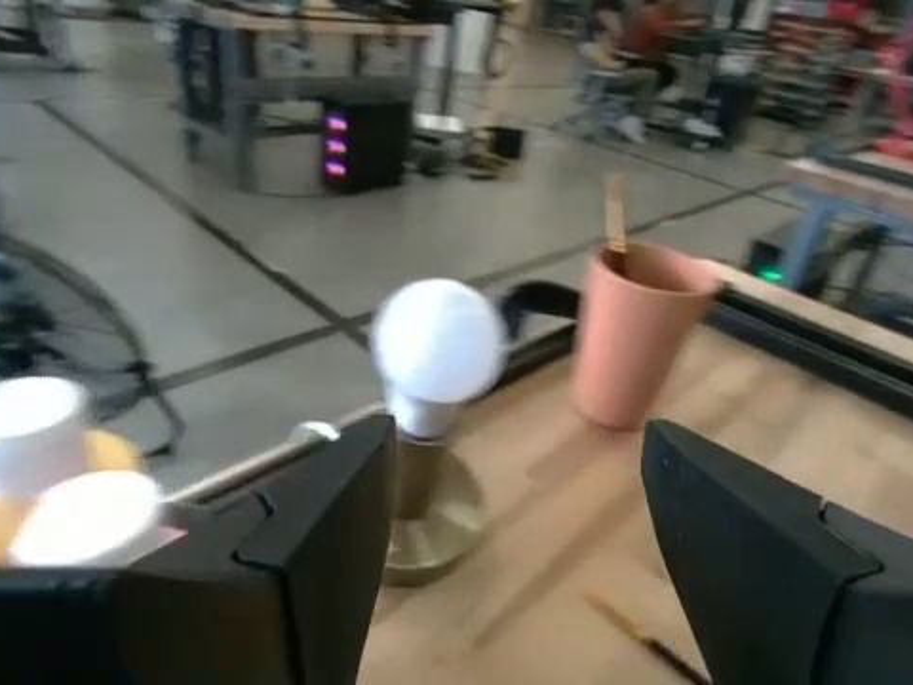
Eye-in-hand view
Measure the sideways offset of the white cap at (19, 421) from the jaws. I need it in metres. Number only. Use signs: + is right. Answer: -0.124
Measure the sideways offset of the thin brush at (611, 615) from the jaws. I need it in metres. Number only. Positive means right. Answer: +0.066
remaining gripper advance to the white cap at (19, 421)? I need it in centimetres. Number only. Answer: 4.2
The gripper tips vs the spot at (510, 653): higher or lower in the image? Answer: higher
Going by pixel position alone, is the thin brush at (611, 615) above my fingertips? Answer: no
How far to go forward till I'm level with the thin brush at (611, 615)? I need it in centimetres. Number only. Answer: 16.0
